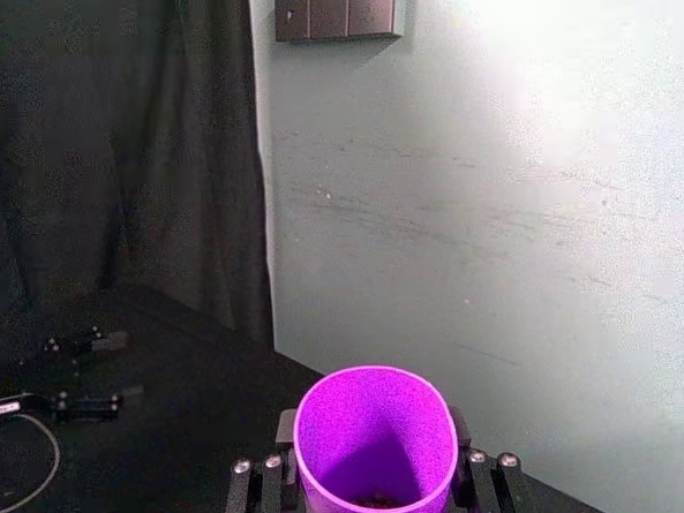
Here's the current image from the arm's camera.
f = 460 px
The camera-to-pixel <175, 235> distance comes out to 96 centimetres.
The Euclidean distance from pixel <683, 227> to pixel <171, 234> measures 89 centimetres.
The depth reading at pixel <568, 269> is 69 centimetres.
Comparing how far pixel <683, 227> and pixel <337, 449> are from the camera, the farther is pixel <683, 227>.
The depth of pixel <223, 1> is 87 centimetres.
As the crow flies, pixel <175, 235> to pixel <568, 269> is 75 centimetres.
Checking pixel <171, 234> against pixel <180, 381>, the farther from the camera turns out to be pixel <171, 234>.
